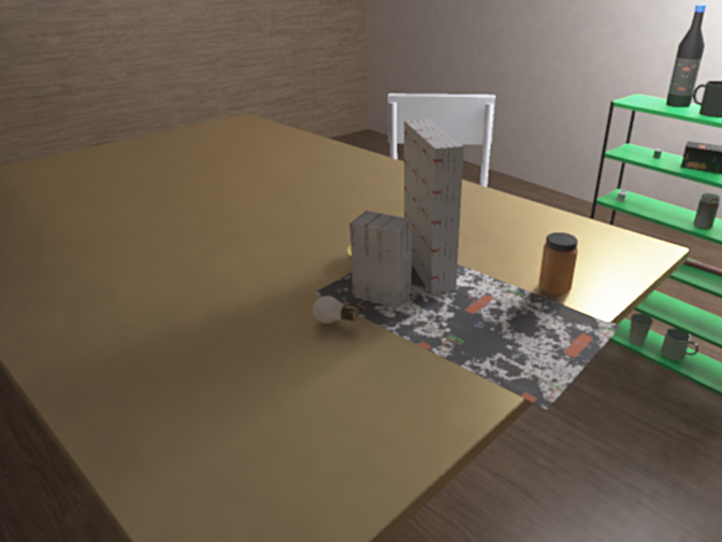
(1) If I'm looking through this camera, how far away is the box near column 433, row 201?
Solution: 1.016m.
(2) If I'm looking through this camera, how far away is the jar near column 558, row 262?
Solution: 1.051m.
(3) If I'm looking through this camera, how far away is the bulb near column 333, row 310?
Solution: 1.012m.
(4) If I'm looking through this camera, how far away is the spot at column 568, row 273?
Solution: 1.063m.
